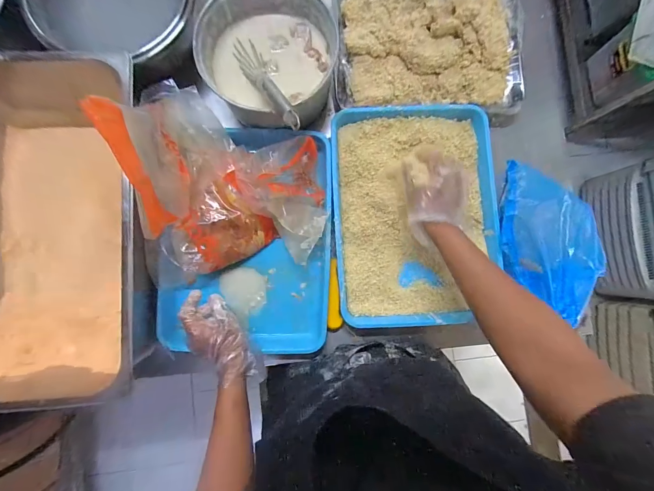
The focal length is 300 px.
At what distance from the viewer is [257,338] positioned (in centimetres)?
57.4

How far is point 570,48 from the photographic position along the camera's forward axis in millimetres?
1357

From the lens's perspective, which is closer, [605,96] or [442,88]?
[442,88]

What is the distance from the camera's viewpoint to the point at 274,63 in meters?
0.550

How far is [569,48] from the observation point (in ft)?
4.464

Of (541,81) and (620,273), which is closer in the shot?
(620,273)

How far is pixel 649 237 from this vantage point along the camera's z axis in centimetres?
118.0

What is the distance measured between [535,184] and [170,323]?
0.735 m

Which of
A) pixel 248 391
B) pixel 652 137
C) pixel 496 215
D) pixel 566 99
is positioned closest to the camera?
pixel 248 391

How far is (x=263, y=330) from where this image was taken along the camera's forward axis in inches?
22.91

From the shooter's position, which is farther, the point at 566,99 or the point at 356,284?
the point at 566,99

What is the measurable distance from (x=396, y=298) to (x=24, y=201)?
70.6 centimetres

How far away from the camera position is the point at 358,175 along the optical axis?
58.9 centimetres

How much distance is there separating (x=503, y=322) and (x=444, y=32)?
540mm

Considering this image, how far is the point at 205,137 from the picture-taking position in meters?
0.513

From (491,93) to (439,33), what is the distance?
5.98 inches

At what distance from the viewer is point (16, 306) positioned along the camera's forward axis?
567 mm

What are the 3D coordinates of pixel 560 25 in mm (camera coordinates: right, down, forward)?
(1058, -997, 1382)

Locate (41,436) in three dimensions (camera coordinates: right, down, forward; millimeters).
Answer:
(-1041, 696, 1112)

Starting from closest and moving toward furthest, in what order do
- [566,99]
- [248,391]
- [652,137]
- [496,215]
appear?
[248,391] < [496,215] < [652,137] < [566,99]

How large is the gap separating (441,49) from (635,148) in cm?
117.8

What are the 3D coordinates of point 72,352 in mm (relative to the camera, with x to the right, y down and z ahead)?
(-460, 192, 550)

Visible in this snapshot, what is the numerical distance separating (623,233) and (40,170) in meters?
1.863
